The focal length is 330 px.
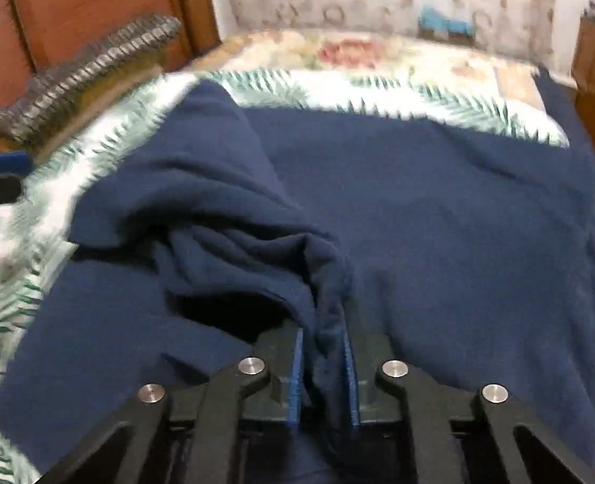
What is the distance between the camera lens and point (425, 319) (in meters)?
0.13

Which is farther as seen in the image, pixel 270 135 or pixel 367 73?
pixel 367 73

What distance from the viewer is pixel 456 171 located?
0.19 m

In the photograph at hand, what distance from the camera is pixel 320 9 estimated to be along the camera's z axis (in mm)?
1702

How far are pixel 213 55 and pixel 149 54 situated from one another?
896mm

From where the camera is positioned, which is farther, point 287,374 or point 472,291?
point 472,291

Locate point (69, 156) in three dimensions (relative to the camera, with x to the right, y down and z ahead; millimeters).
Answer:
(-273, -95, 311)

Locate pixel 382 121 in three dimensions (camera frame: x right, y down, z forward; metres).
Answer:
(0.063, -0.089, 0.227)

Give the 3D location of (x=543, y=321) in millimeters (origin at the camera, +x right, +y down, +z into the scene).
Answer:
(109, 38, 114)

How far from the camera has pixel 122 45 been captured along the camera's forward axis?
1.160 feet

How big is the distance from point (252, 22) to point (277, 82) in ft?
6.95

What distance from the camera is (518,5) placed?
3.819 ft

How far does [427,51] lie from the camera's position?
104.7cm

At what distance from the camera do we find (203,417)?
64 mm

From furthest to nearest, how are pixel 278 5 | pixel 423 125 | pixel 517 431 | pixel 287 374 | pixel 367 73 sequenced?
pixel 278 5, pixel 367 73, pixel 423 125, pixel 287 374, pixel 517 431

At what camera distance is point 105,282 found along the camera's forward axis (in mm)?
162

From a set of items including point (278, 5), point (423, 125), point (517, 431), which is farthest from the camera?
point (278, 5)

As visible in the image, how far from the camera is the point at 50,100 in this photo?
0.29 meters

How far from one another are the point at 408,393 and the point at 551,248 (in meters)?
0.13

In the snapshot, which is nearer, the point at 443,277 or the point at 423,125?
the point at 443,277

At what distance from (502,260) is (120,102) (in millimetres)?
472

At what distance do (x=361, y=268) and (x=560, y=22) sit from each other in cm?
217.7

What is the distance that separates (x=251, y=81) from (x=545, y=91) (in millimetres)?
1082
